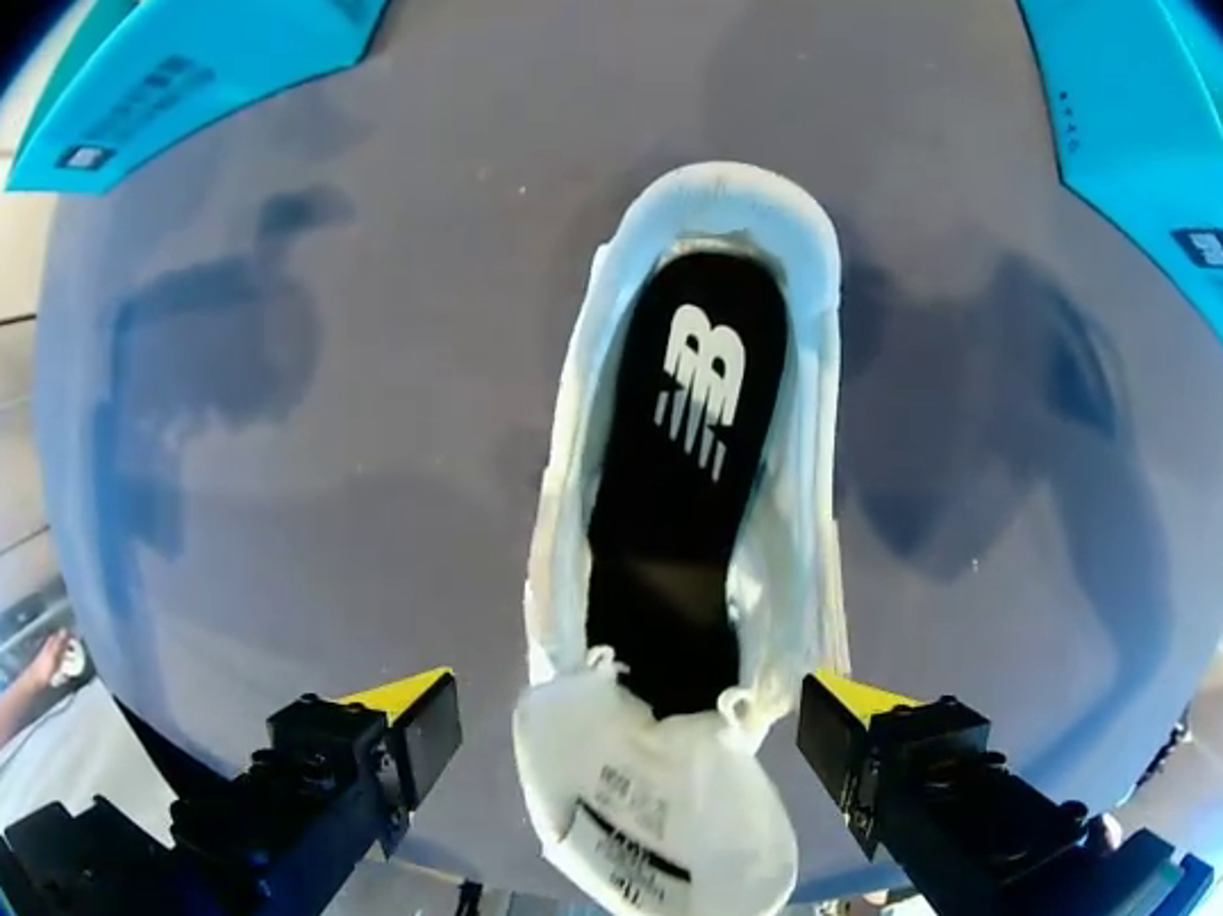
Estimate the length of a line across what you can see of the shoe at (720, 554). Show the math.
Actual size ~ 8.4 cm
Edges: (533, 537), (839, 566)
Size in pixels = sqrt((839 - 533)**2 + (566 - 537)**2) = 307 px
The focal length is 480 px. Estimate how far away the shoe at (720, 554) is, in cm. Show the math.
Distance = focal length * actual size / size in pixels = 480 * 8.4 / 307 = 13.1 cm
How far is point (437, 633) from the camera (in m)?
0.246
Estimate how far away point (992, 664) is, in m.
0.242
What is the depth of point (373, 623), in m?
0.247
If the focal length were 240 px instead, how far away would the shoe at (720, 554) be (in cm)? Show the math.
Distance = focal length * actual size / size in pixels = 240 * 8.4 / 307 = 6.6 cm
